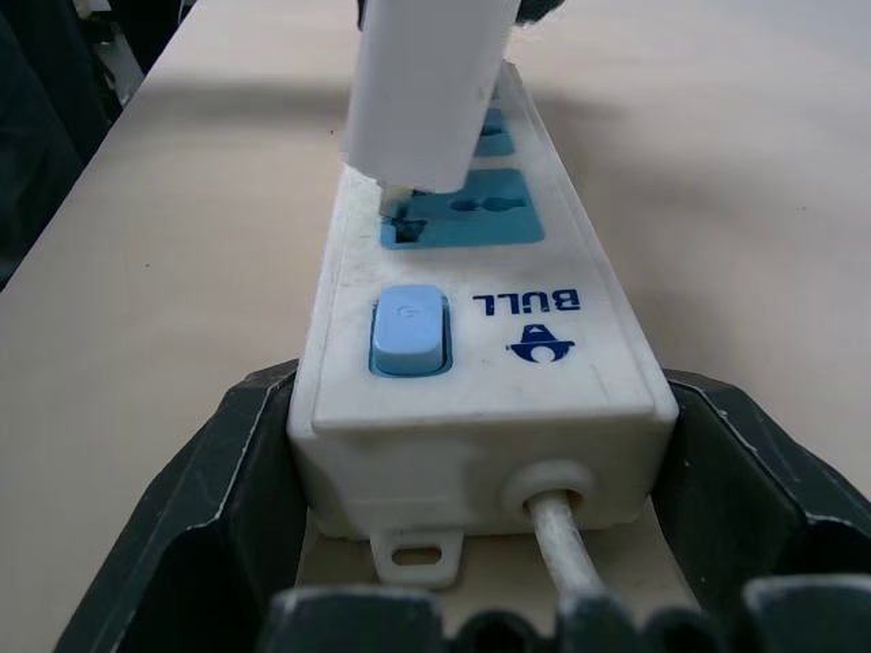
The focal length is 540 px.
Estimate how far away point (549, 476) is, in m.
0.076
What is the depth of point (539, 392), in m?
0.074
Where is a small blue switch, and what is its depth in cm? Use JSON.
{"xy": [408, 331], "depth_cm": 7.8}
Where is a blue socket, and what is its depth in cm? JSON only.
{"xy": [463, 219], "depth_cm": 10.7}
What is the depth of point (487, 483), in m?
0.078
